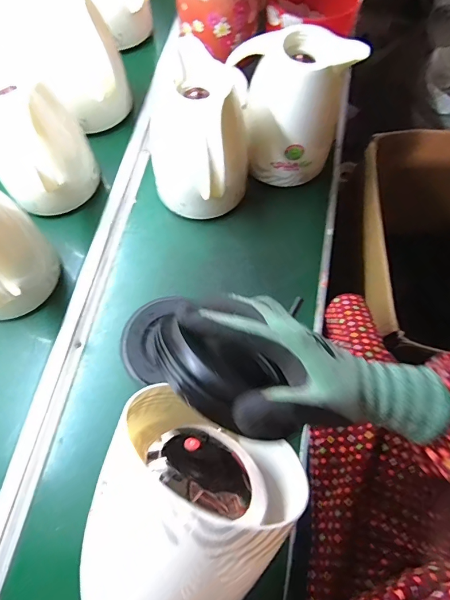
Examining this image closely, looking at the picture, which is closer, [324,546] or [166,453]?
[166,453]

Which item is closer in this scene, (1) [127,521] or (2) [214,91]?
(1) [127,521]

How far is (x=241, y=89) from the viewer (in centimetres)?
58.1

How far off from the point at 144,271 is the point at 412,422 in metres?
0.438

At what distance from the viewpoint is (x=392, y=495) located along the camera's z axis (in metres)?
0.425

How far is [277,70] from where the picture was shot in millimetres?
555

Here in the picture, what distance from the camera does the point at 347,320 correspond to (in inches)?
21.99

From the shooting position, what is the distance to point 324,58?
56.5cm

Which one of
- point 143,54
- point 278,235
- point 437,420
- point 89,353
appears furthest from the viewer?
point 143,54

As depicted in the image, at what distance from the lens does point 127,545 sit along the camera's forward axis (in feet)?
1.071

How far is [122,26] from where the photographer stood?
0.798 metres

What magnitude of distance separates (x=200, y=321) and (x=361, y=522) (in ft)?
0.918

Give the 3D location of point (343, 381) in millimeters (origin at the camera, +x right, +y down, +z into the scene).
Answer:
(90, 62, 303)

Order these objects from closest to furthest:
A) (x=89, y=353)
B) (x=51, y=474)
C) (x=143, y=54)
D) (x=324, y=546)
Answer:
1. (x=324, y=546)
2. (x=51, y=474)
3. (x=89, y=353)
4. (x=143, y=54)

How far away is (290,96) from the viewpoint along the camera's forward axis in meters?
0.563

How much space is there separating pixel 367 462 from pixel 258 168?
480 mm

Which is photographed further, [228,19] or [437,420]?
[228,19]

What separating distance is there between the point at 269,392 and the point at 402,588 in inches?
7.23

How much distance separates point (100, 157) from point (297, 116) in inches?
17.67

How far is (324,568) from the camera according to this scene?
40.1 centimetres

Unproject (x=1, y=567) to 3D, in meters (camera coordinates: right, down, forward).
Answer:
(-0.273, 0.327, 0.474)

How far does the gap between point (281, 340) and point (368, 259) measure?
0.530 meters

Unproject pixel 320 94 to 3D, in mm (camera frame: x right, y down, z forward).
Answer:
(134, -290, 564)
